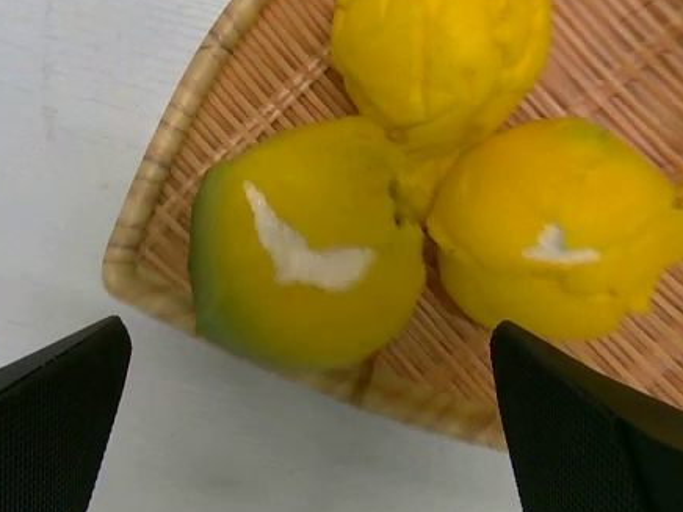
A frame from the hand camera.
Find a green-and-yellow fruit and give the pixel. Answer in JSON.
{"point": [307, 260]}
Any fruit bowl in view? Answer in JSON.
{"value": true}
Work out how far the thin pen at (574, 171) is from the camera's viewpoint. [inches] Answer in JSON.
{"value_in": null}
